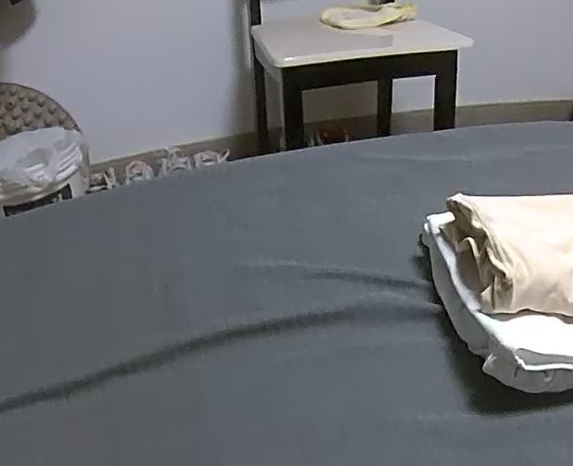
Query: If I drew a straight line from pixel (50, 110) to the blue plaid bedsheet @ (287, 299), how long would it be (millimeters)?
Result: No blue plaid bedsheet in view.
Query: depth from camera for the dark grey bedsheet @ (331, 427)
(Unit: millimeters)
Result: About 332 mm.
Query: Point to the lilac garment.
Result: Not in frame.
